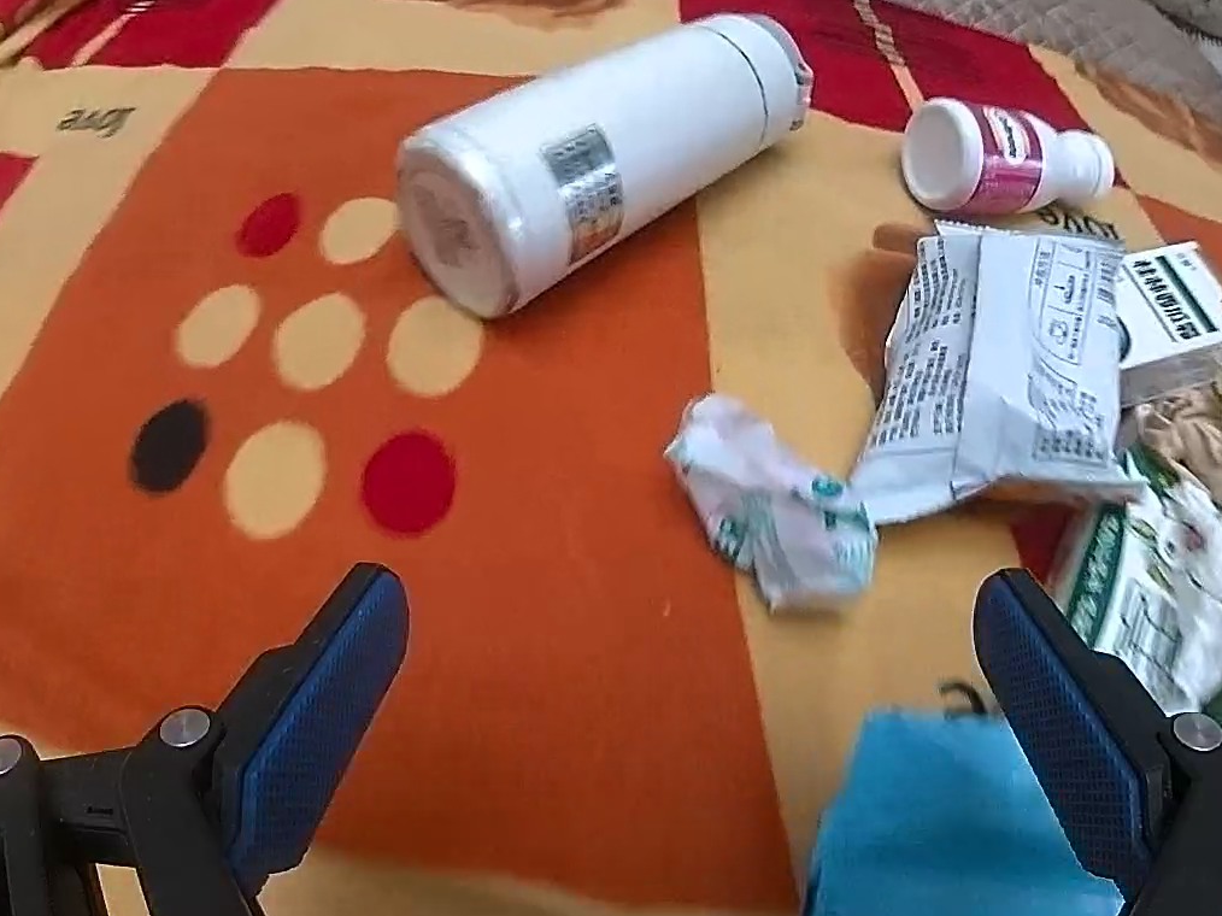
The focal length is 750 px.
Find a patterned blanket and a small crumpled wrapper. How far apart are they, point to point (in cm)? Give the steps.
Patterned blanket: pixel (100, 511), depth ≈ 16.7 cm
Small crumpled wrapper: pixel (775, 511), depth ≈ 17.6 cm
Gap in the image plane ≈ 19.6 cm
Depth gap = 17.6 - 16.7 = 0.9 cm
Straight-line distance = √(gap in the image plane² + depth gap²) = √(19.6² + 0.9²) = 19.6 cm
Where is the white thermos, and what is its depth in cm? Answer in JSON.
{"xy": [582, 174], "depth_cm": 21.2}
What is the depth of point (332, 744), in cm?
7.9
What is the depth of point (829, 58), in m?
0.390
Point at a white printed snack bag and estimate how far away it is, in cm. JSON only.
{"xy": [1004, 367], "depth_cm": 19.5}
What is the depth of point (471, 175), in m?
0.190
